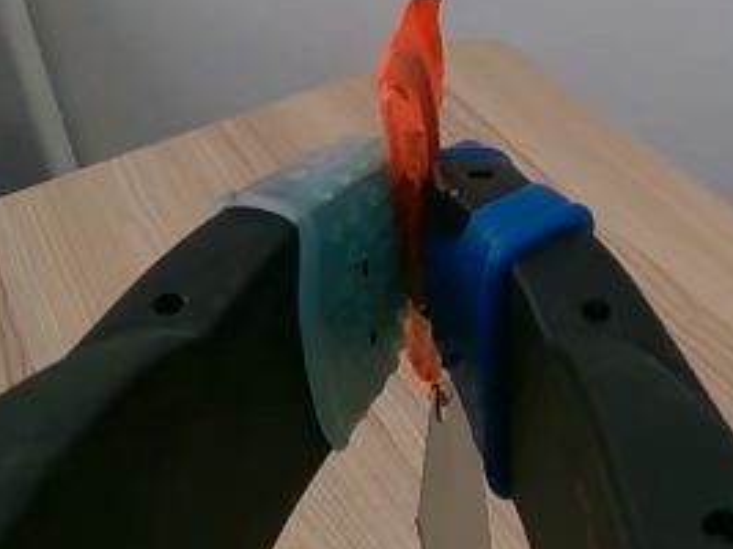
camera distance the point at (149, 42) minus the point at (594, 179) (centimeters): 55.8
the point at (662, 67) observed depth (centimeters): 102.6
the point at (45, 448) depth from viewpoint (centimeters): 7.4
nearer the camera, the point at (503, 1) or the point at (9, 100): point at (503, 1)
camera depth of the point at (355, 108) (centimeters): 78.6
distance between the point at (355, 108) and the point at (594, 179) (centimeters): 19.5
